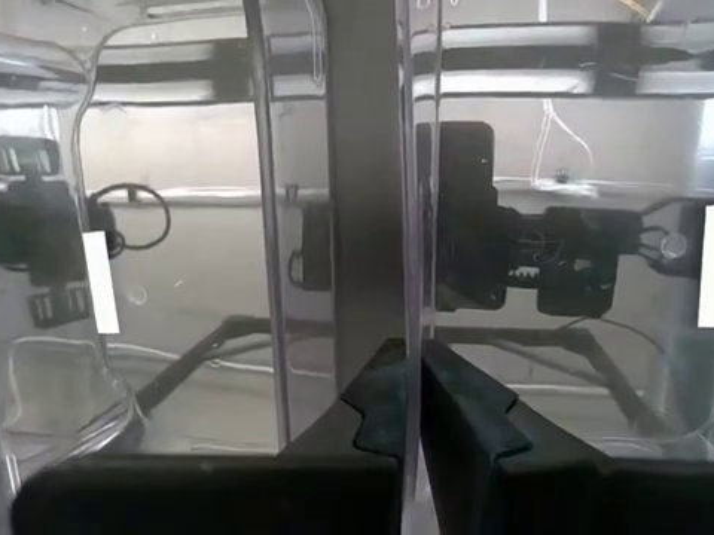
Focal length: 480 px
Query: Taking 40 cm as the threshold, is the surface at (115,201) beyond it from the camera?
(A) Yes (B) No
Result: B
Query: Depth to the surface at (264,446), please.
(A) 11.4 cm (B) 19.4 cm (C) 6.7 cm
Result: B
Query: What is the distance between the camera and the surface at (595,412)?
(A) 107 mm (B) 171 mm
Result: B
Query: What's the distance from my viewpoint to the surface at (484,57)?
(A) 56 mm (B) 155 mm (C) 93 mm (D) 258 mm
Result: B
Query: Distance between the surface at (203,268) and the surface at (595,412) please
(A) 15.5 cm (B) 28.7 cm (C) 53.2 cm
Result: A
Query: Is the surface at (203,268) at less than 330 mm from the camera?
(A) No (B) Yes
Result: B
